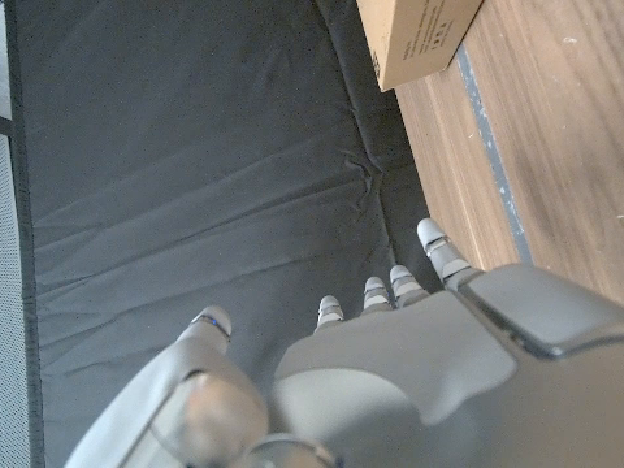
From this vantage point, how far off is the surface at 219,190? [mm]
584 millimetres or so.
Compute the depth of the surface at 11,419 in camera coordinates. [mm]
I'd estimate 1066 millimetres.
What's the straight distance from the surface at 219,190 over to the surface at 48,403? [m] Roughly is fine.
It's about 0.52 metres.
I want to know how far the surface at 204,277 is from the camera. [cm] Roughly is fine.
It's about 57 centimetres away.
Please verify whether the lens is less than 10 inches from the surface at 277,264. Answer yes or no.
no
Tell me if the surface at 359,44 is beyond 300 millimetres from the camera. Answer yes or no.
yes
